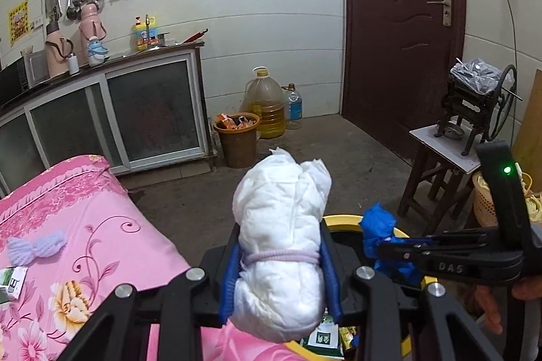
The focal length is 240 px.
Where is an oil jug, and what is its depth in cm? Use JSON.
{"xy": [265, 105], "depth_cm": 164.6}
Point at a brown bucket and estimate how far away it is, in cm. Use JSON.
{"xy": [238, 141], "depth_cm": 133.6}
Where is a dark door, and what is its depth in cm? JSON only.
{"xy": [401, 19], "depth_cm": 113.0}
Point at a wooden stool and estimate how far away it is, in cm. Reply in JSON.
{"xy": [436, 176], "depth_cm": 107.7}
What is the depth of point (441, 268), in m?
0.134
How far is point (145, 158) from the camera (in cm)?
121.9
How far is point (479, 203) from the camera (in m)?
0.622
